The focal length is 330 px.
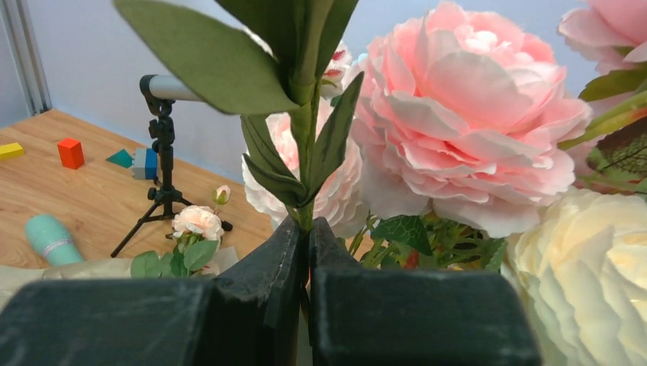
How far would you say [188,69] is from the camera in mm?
61

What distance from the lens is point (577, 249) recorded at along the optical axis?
9.1 cm

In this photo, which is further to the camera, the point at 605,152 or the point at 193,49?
the point at 605,152

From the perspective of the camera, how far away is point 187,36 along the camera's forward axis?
0.062 m

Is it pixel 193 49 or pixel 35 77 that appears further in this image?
pixel 35 77

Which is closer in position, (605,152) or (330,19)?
(330,19)

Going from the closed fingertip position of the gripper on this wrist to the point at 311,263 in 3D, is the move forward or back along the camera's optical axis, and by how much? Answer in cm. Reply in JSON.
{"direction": "back", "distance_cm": 5.7}

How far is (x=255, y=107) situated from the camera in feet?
0.236

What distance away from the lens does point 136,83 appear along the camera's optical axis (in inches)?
25.61

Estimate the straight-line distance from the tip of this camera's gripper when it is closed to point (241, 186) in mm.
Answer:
581

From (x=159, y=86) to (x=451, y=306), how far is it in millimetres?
460

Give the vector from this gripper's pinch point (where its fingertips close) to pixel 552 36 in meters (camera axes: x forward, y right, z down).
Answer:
(0.289, 0.320, -0.214)

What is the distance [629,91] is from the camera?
0.322 feet

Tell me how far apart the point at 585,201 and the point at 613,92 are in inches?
1.41

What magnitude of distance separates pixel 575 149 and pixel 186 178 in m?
0.674

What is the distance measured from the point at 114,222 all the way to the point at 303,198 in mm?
556

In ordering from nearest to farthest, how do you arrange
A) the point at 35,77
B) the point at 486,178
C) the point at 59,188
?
1. the point at 486,178
2. the point at 59,188
3. the point at 35,77

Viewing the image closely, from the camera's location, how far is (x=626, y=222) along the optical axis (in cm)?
9.0

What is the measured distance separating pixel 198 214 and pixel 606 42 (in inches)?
18.27

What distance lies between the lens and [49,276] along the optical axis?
0.388 metres

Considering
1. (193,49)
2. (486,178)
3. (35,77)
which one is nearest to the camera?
(193,49)

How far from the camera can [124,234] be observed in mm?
534

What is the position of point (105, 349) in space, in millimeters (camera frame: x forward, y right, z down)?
(30, -20, 16)

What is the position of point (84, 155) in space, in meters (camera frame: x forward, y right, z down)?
(0.645, -0.469, -0.052)

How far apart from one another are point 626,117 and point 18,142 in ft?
2.792

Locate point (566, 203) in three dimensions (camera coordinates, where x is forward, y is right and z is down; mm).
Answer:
(100, 76, 7)

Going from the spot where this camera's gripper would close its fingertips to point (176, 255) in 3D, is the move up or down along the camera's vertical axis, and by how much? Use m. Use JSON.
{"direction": "down", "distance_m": 0.082}
